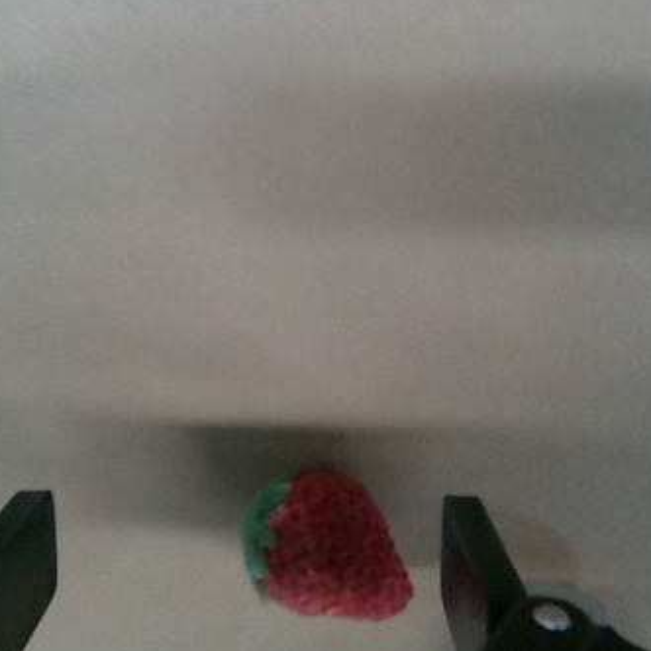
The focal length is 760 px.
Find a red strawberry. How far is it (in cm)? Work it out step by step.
Pixel: (320, 551)
Opposite edges: (290, 481), (347, 617)
Span in pixels = √((347 − 290)² + (617 − 481)²) = 147 px
Real span ≈ 3.1 cm
Depth = focal length × real span ÷ span in pixels = 760 × 3.1 ÷ 147 = 16.0 cm
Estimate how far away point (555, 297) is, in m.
0.168
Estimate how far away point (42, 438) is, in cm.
19.0
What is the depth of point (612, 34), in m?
0.152
